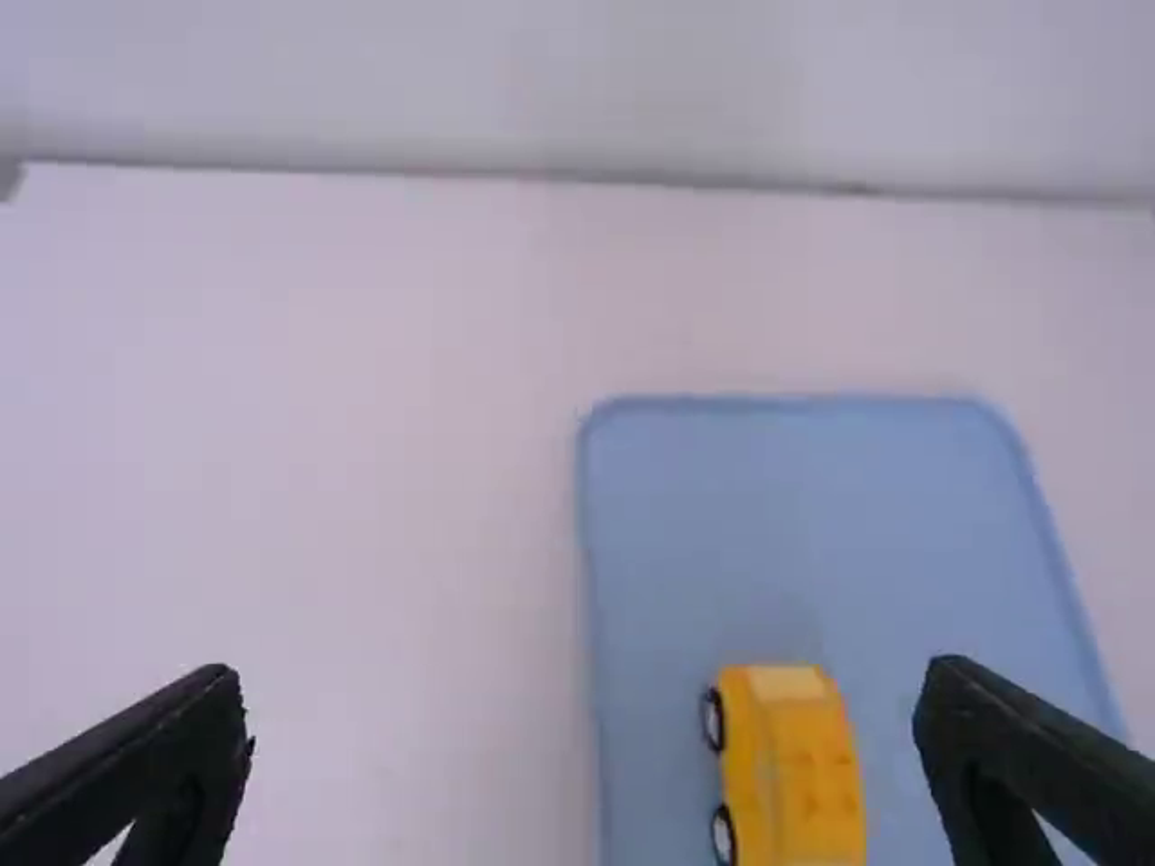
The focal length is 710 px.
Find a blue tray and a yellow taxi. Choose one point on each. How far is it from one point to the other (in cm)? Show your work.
Blue tray: at (776, 524), depth ≈ 38.8 cm
Yellow taxi: at (803, 778), depth ≈ 26.6 cm
Difference in the image plane ≈ 8.5 cm
Depth difference = 38.8 - 26.6 = 12.2 cm
Straight-line distance = sqrt(difference in the image plane^2 + depth difference^2) = sqrt(8.5^2 + 12.2^2) = 14.9 cm
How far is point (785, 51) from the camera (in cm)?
39.9
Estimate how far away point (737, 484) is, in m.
0.394
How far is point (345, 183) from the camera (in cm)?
45.0
